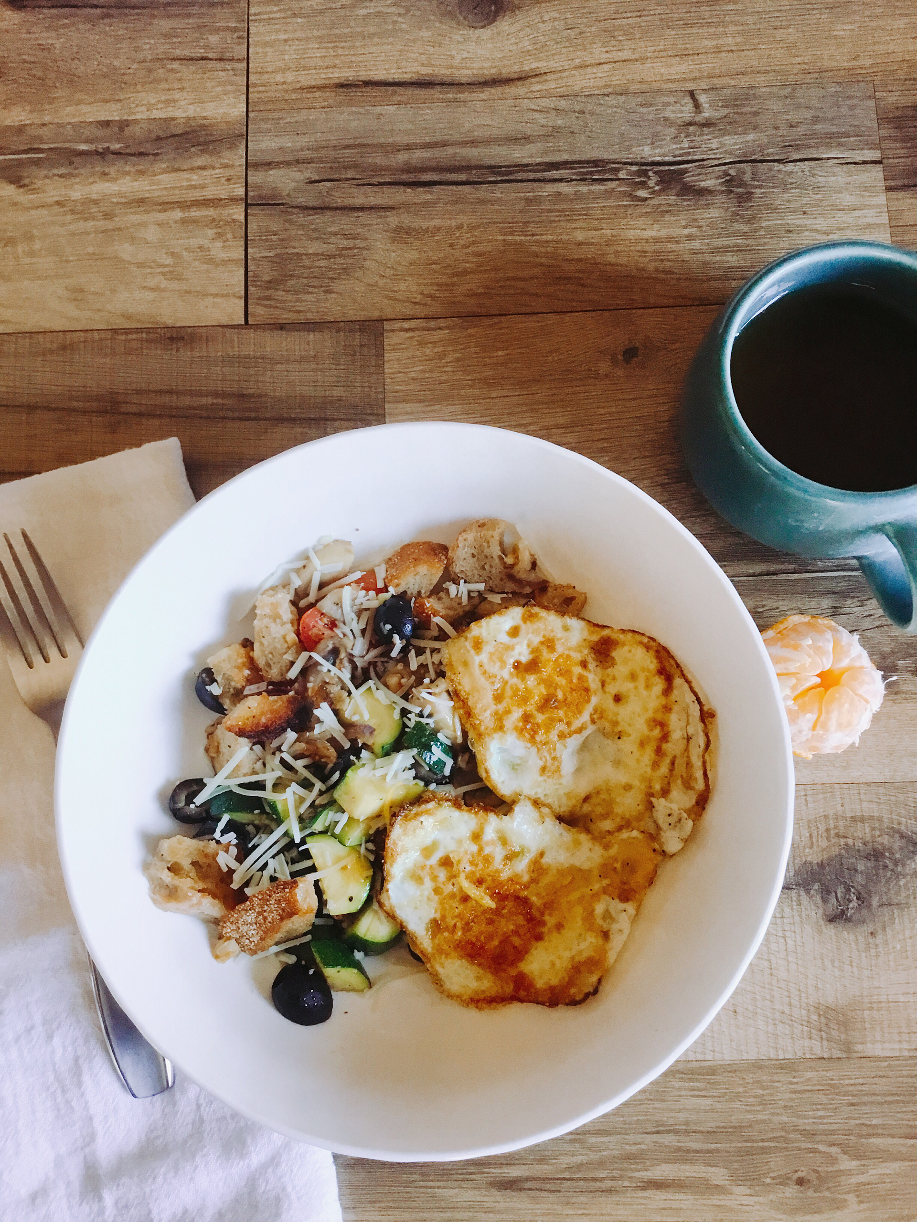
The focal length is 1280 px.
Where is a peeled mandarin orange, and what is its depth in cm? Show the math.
Location: (823, 683)
Edges: (800, 615), (844, 749)
Size in the image = sqrt((844 - 800)^2 + (749 - 615)^2) = 141 px
True size: about 5.1 cm
Depth = focal length * true size / size in the image = 1280 * 5.1 / 141 = 46.3 cm
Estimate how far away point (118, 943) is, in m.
0.403
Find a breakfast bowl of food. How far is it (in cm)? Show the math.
Location: (423, 791)
Edges: (173, 1059), (674, 522)
Size in the image = sqrt((674 - 173)^2 + (1059 - 522)^2) = 734 px
True size: about 24.5 cm
Depth = focal length * true size / size in the image = 1280 * 24.5 / 734 = 42.7 cm
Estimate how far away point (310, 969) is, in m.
0.425
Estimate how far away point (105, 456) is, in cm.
50.4
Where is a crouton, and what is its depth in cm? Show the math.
Location: (268, 918)
Edges: (214, 950), (314, 891)
Size in the image = sqrt((314 - 214)^2 + (950 - 891)^2) = 116 px
True size: about 3.7 cm
Depth = focal length * true size / size in the image = 1280 * 3.7 / 116 = 40.8 cm
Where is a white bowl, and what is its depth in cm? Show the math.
Location: (405, 1023)
Edges: (393, 430), (442, 1157)
Size in the image = sqrt((442 - 393)^2 + (1157 - 430)^2) = 729 px
True size: about 23.9 cm
Depth = focal length * true size / size in the image = 1280 * 23.9 / 729 = 42.0 cm
